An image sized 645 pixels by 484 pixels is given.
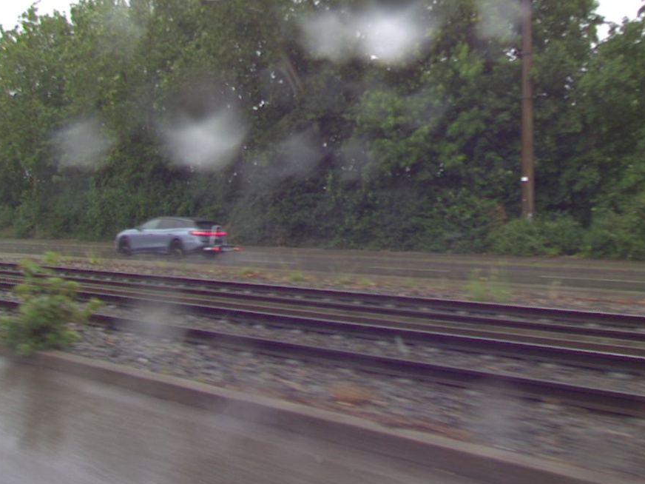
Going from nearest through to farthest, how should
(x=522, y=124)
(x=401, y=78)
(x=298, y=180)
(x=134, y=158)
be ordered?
(x=522, y=124) < (x=401, y=78) < (x=298, y=180) < (x=134, y=158)

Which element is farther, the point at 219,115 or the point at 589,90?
the point at 219,115

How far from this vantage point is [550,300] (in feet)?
38.9

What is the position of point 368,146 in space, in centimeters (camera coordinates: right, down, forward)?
(195, -393, 3086)

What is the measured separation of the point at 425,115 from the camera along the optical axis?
29292mm

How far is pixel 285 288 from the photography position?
15011mm

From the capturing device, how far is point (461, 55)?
2880cm

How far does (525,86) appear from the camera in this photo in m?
27.8

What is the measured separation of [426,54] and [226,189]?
1247 cm

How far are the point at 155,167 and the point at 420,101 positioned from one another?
53.4 ft

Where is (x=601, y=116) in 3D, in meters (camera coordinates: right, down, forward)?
(10.65, -4.64, 27.77)

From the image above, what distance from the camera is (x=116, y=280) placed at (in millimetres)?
17309

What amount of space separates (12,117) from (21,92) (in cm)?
166

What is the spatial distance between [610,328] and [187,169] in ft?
104

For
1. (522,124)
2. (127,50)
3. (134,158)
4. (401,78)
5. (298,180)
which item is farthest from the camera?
(134,158)

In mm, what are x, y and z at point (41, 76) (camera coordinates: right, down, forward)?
(-18309, -10497, 47750)

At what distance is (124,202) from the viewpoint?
139 ft

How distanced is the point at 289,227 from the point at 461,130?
9.80m

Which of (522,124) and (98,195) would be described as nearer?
(522,124)

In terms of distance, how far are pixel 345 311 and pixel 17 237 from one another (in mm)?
44416

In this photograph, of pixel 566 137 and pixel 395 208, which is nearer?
pixel 566 137

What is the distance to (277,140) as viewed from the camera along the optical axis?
35615 mm

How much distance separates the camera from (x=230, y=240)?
25.8m
